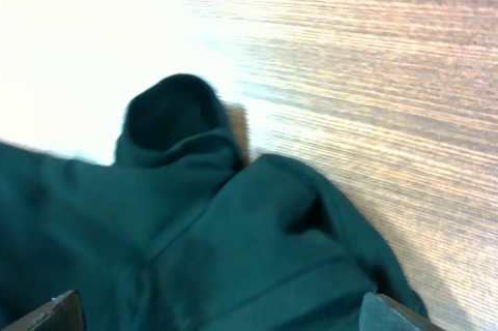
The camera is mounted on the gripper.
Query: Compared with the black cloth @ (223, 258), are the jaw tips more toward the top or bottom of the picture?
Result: The jaw tips are nearer the bottom of the picture than the black cloth @ (223, 258).
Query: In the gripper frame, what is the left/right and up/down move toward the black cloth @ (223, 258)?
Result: Go 0.4 centimetres left and 4.9 centimetres down.
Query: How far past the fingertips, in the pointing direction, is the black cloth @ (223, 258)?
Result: That'd be 8.9 centimetres.
